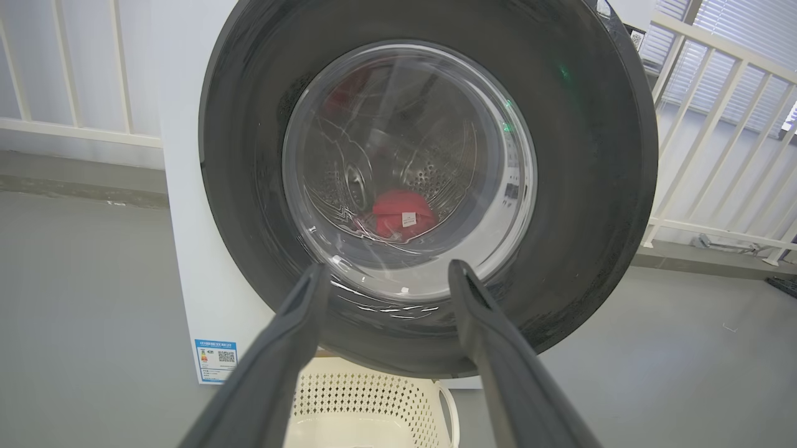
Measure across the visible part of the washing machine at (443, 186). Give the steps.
Physical size ≈ 50.4 cm
Edge pixels: (168, 191), (654, 183)
Size in the image = √((654 - 168)² + (191 - 183)²) = 486 px
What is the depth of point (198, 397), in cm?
50.4
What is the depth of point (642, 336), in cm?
89.3
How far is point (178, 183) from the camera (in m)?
0.36
